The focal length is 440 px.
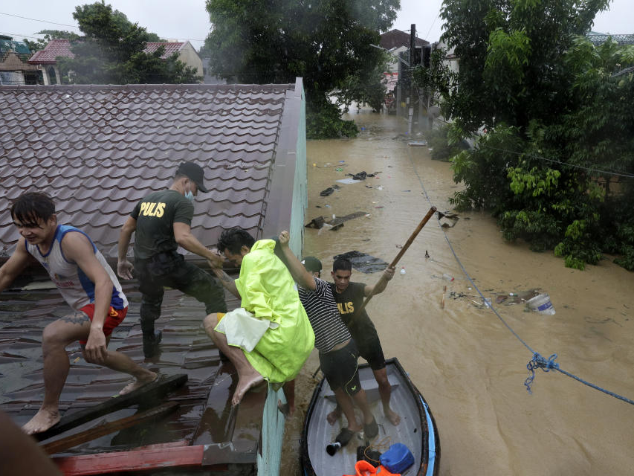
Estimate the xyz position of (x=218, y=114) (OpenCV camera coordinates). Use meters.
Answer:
(-1.47, -1.84, 6.67)

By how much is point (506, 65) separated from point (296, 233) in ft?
23.7

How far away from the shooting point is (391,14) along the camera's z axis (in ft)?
89.6

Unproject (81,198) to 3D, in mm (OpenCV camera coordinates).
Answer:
(-2743, -463, 5187)

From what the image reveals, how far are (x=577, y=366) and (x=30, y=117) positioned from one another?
9.40 m

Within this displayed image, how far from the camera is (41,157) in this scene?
586 cm

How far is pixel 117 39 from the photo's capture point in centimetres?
2456

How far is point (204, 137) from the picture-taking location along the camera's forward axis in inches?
242

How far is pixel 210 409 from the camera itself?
293 centimetres

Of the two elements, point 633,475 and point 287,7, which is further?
point 287,7

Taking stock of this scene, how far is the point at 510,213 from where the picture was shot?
37.4ft

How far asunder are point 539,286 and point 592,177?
2.94 metres

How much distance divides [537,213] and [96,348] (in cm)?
1075

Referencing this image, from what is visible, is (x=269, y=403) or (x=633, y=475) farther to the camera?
(x=633, y=475)

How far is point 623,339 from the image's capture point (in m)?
7.81

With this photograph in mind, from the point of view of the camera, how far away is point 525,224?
1100cm

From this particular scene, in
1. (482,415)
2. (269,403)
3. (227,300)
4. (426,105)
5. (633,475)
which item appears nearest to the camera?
(269,403)

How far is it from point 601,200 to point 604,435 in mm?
6006

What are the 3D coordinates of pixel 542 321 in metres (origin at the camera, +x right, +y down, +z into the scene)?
(4.23, 1.57, 8.35)

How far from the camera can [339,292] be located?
4.50 meters

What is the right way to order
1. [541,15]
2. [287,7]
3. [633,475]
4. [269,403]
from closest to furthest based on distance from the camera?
1. [269,403]
2. [633,475]
3. [541,15]
4. [287,7]

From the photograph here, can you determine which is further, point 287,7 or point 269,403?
point 287,7

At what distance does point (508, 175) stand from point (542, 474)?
7668 mm
